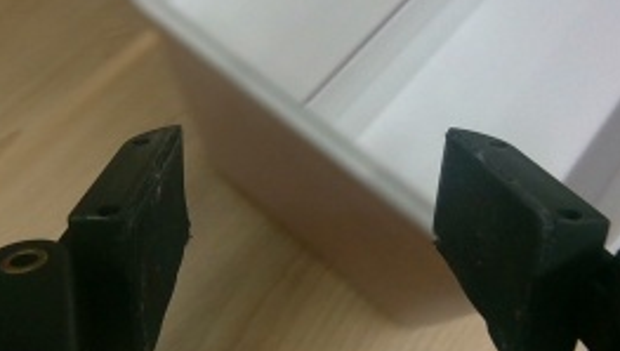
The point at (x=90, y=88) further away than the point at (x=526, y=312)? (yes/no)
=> Yes
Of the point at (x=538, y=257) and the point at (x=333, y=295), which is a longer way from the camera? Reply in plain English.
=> Of the point at (x=538, y=257) and the point at (x=333, y=295), the camera is farther from the point at (x=333, y=295).
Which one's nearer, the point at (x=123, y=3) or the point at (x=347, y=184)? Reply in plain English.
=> Of the point at (x=123, y=3) and the point at (x=347, y=184), the shallower in depth is the point at (x=347, y=184).
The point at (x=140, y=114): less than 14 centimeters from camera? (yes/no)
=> No
